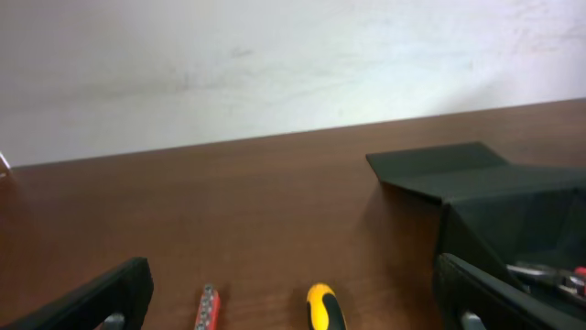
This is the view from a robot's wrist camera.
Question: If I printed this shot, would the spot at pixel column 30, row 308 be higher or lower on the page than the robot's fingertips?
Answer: Lower

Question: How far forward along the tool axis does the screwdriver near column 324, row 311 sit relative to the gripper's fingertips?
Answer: 92 millimetres

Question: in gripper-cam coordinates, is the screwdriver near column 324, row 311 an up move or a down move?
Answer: Down

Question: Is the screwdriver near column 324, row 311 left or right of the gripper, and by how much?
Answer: 25 millimetres to the right

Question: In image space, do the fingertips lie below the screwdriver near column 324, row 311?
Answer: No

